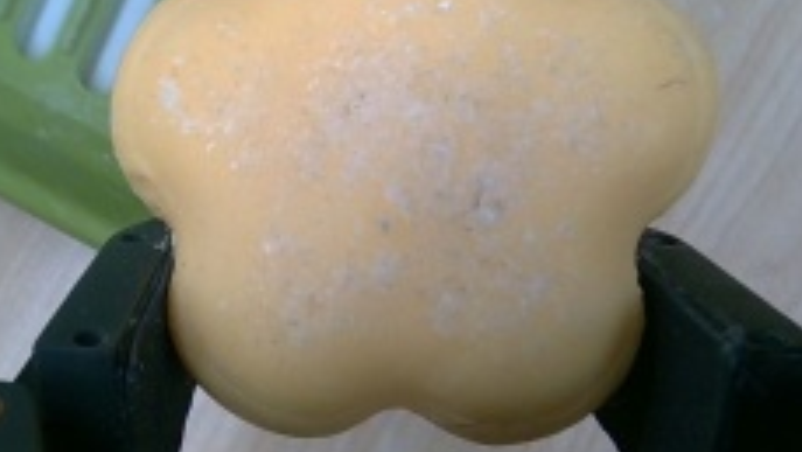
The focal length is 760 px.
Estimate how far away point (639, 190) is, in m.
0.071
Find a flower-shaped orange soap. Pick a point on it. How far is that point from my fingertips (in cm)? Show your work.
Where the fingertips would meet: pixel (376, 313), depth ≈ 11.4 cm
Flower-shaped orange soap: pixel (411, 113), depth ≈ 6.9 cm
Ahead = object depth − fingertip depth = 6.9 − 11.4 = -4.5 cm
Right of the fingertips ≈ -0.1 cm
Down from the fingertips ≈ -2.1 cm
Total distance = √(ahead² + right² + down²) = √((-4.5)² + (-0.1)² + (-2.1)²) = 5.0 cm
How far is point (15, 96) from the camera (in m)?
0.170
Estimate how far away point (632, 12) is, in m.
0.070
